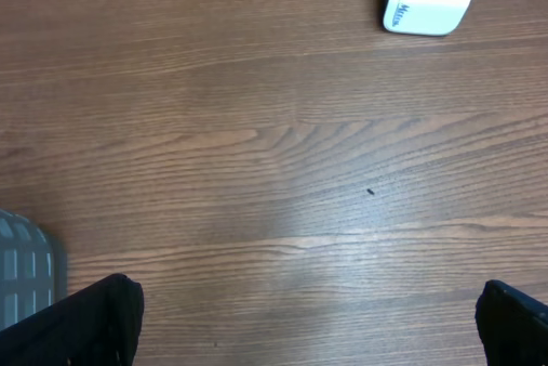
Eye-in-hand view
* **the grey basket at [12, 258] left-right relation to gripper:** left
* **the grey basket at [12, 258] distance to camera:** 0.261 m
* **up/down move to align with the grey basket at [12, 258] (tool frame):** down: 0.100 m
